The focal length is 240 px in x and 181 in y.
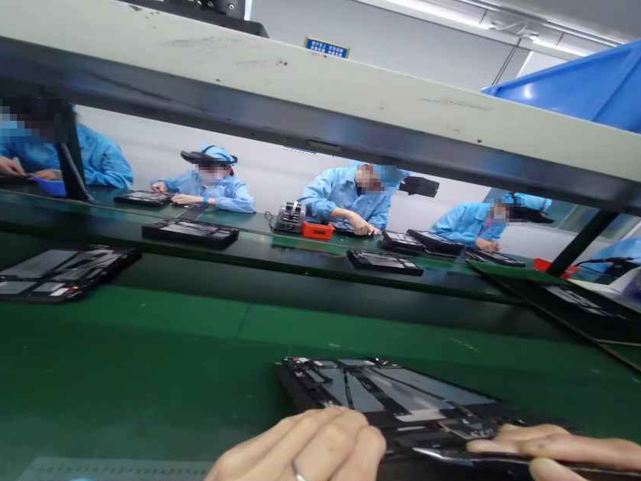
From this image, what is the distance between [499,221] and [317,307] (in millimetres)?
1372

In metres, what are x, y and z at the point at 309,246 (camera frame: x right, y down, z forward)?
(-0.046, 0.034, 1.038)

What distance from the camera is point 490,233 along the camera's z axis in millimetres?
1587

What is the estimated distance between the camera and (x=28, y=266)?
0.46 m

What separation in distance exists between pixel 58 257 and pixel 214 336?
0.43 m

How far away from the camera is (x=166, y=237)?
0.73 meters

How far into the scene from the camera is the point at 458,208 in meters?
1.47

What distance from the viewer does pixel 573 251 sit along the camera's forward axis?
1.14 meters

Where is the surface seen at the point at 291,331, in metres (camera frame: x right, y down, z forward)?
(-0.052, 0.209, 0.414)

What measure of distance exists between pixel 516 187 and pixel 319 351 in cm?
100.1

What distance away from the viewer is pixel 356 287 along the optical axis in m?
1.25

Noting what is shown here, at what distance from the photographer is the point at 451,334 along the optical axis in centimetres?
50.7

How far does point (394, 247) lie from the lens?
103.6 centimetres

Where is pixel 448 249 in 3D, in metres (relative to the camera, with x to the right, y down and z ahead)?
(0.605, 0.060, 1.157)

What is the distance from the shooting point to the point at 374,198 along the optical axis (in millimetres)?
1462
